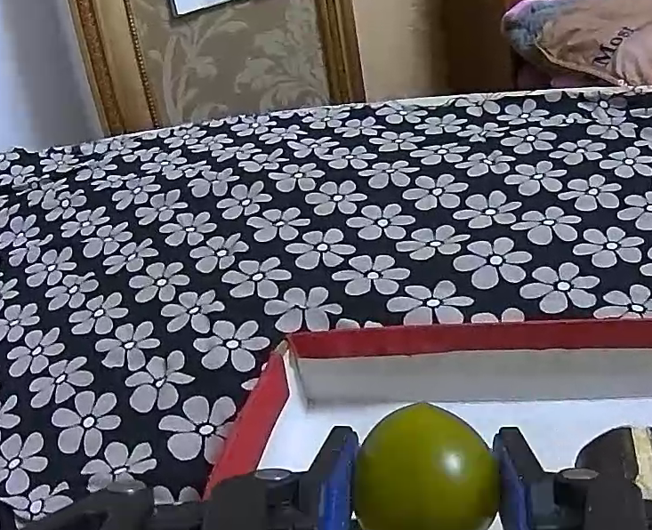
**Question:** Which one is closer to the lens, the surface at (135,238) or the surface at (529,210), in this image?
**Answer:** The surface at (529,210) is nearer the lens.

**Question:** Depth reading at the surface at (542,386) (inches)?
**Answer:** Somewhere near 9.3 in.

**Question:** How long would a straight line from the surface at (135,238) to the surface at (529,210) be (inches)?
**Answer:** Approximately 9.7 in.

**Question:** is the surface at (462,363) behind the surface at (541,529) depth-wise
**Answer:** Yes

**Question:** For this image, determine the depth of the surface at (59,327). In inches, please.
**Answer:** Roughly 14.0 in from the viewpoint.

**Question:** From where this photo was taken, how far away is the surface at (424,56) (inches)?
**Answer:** I'd estimate 45.5 in.

